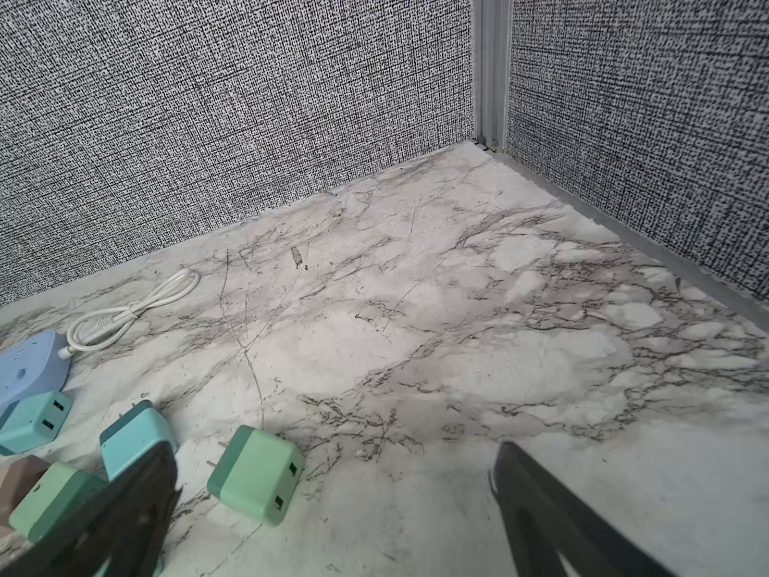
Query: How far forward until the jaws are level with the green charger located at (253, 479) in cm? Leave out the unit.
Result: 6.0
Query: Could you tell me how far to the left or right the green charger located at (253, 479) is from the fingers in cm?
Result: 4.8 left
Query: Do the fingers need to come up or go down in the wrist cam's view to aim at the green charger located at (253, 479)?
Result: down
